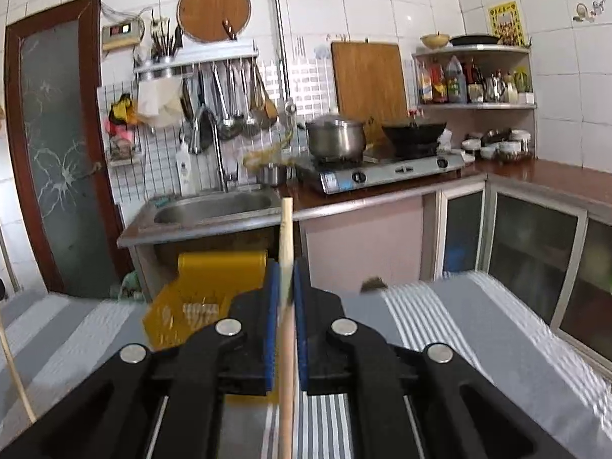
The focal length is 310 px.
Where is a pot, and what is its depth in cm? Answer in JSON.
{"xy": [334, 137], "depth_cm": 121.1}
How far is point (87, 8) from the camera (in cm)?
119.1
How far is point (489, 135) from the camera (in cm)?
163.5
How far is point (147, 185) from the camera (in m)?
1.45
